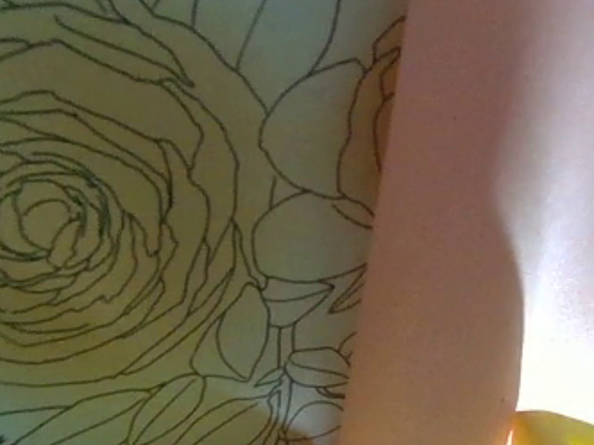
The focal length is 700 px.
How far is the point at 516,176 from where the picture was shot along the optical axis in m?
0.074

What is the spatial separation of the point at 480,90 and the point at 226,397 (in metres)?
0.044

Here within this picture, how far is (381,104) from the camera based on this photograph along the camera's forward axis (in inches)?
2.72

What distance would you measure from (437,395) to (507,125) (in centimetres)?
3.5

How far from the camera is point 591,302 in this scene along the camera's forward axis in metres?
0.089

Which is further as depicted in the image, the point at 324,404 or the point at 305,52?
the point at 324,404

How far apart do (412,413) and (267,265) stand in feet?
0.094

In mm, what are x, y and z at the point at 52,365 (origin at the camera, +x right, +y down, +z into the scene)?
(-24, 14, 73)

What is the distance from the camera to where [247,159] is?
0.068 m

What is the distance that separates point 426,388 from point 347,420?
0.034ft

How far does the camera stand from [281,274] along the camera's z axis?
7.5cm

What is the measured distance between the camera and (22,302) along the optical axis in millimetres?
69

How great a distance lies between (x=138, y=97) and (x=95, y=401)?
0.033m

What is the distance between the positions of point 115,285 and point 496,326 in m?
0.044

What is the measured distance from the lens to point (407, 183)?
7.2cm

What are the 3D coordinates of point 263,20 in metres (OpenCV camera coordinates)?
(-0.003, -0.018, 0.062)

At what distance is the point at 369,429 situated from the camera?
87 millimetres

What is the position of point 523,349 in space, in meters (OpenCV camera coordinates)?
(0.029, 0.017, 0.089)

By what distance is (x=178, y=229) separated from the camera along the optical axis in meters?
0.070

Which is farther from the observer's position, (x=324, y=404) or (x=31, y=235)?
(x=324, y=404)
